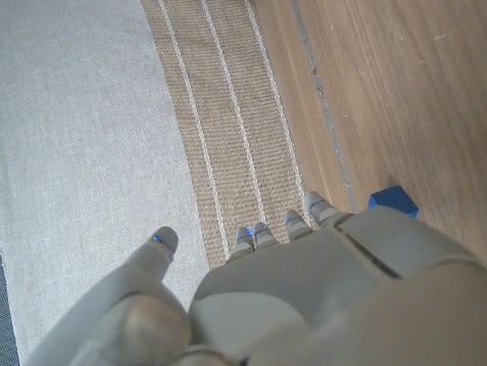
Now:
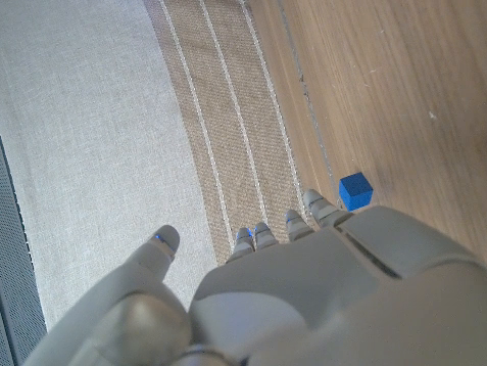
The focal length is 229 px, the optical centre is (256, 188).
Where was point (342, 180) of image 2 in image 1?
[374, 196]
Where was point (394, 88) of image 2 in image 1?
[486, 56]
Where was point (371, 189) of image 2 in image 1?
[415, 209]
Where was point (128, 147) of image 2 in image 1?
[116, 150]
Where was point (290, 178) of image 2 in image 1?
[294, 187]
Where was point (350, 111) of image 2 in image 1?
[387, 104]
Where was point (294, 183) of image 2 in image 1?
[299, 193]
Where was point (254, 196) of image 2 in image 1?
[254, 207]
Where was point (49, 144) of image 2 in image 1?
[29, 145]
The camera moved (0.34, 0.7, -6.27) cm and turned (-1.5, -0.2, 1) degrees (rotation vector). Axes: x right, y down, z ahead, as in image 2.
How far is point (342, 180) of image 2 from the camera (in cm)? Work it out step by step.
Match in image 1: (374, 196)
Lens distortion: small
Without the rotation = (374, 196) rotated by (1.5, 0.2, -1) degrees = (375, 188)
Disparity in x = 375 - 342 = 33 px
Pixels from centre = 375 - 256 = 119 px
Depth = (focal length × move right - pixels from centre × move ahead) / disparity = (229 × 0.34 - 119 × (-6.27)) / 33 = (77.86 - (-746.13)) / 33 = 823.99 / 33 = 25.0 cm
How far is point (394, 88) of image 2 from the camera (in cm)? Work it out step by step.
Match in image 1: (486, 56)
Lens distortion: small, but non-square pixels can throw off triangulation
Estimated depth ≈ 16.3 cm
